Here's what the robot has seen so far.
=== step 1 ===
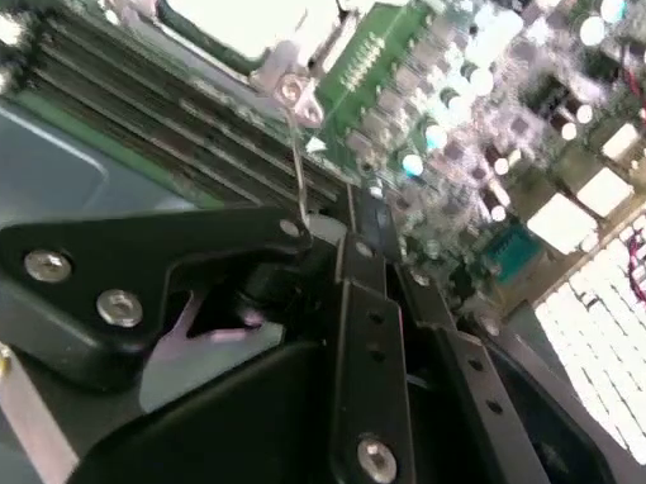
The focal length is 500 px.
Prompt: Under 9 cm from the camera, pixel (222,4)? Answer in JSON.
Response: {"estimate": false}

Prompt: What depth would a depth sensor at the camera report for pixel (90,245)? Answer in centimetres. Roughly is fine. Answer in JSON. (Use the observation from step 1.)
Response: {"estimate_cm": 8}

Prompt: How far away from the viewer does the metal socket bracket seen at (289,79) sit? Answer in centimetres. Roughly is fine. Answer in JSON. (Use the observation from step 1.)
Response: {"estimate_cm": 19}

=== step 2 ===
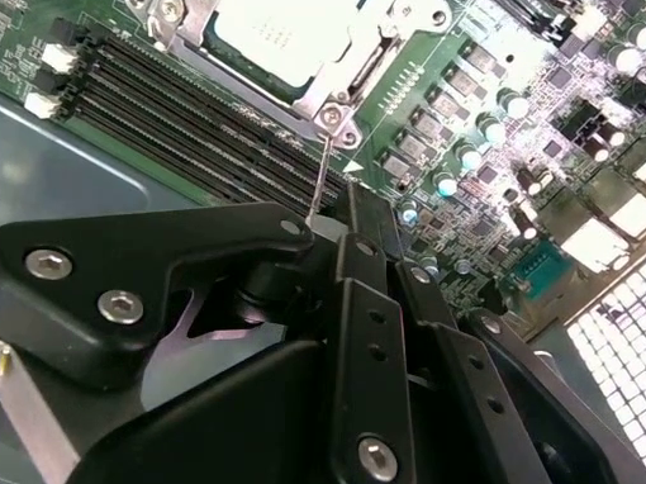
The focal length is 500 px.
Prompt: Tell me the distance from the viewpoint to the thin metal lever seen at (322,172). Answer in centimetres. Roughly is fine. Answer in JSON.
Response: {"estimate_cm": 21}

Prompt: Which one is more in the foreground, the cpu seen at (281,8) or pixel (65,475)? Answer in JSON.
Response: {"estimate": "pixel (65,475)"}

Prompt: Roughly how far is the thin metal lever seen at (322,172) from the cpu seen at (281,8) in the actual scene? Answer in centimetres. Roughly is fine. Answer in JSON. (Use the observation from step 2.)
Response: {"estimate_cm": 6}

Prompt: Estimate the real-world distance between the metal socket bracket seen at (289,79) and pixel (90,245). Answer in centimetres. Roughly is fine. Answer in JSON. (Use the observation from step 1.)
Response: {"estimate_cm": 13}

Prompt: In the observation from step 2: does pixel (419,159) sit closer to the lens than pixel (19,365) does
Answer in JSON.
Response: {"estimate": false}

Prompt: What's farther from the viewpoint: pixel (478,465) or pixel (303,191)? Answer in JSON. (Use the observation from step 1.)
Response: {"estimate": "pixel (303,191)"}

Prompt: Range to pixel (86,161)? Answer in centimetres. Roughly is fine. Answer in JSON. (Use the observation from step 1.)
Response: {"estimate_cm": 21}

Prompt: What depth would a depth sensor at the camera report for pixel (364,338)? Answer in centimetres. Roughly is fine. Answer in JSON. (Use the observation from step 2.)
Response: {"estimate_cm": 9}

